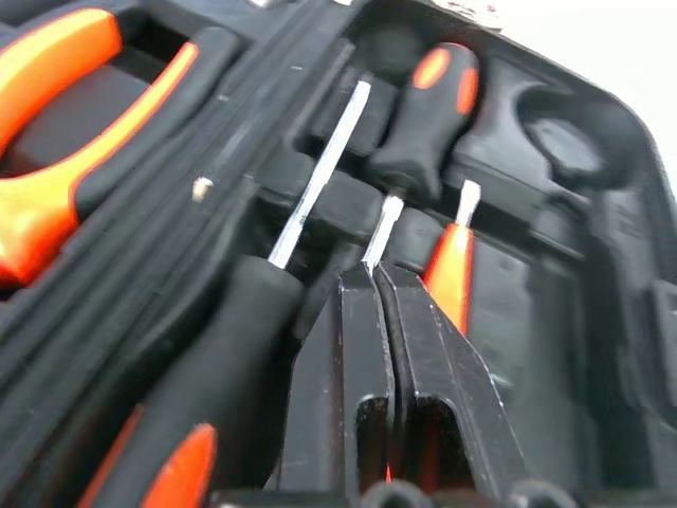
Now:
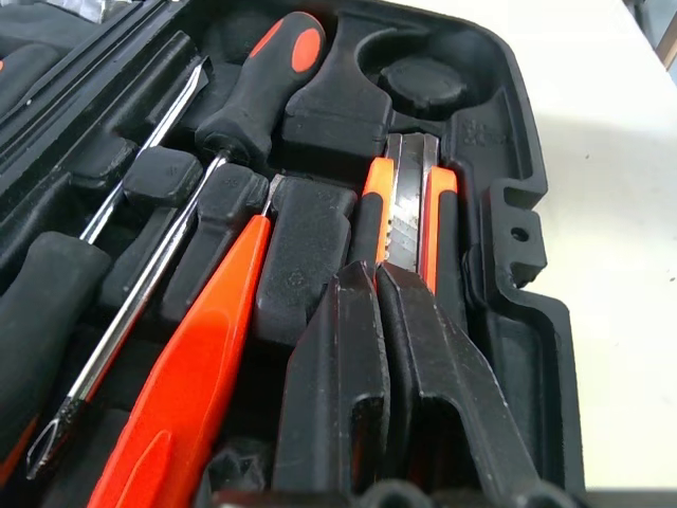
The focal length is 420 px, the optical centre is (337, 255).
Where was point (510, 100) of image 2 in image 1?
[655, 191]
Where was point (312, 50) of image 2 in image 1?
[472, 91]
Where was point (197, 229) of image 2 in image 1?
hidden
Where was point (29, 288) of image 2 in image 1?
[242, 315]
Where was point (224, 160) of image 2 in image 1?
[402, 200]
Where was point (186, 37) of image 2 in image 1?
[350, 46]
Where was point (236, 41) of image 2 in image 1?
[389, 59]
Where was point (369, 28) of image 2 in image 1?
[520, 77]
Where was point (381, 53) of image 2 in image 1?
[527, 107]
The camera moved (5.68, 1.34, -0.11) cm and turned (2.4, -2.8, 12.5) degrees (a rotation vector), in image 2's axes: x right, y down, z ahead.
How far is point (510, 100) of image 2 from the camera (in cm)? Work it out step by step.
In image 1: (655, 191)
Lens distortion: small
Without the rotation = (655, 191) rotated by (-2.4, 2.8, -12.5) degrees = (665, 135)
Disparity in x = 665 - 510 = 155 px
Pixels from centre = 665 - 337 = 328 px
Depth = (focal length · move right - pixels from centre · move ahead) / disparity = (420 · 5.68 - 328 · (-0.11)) / 155 = (2385.6 - (-36.08)) / 155 = 2421.68 / 155 = 15.6 cm
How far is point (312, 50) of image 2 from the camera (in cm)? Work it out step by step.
In image 1: (472, 91)
Lens distortion: small
Without the rotation = (472, 91) rotated by (-2.4, 2.8, -12.5) degrees = (455, 81)
Disparity in x = 455 - 312 = 143 px
Pixels from centre = 455 - 337 = 118 px
Depth = (focal length · move right - pixels from centre · move ahead) / disparity = (420 · 5.68 - 118 · (-0.11)) / 143 = (2385.6 - (-12.98)) / 143 = 2398.58 / 143 = 16.8 cm
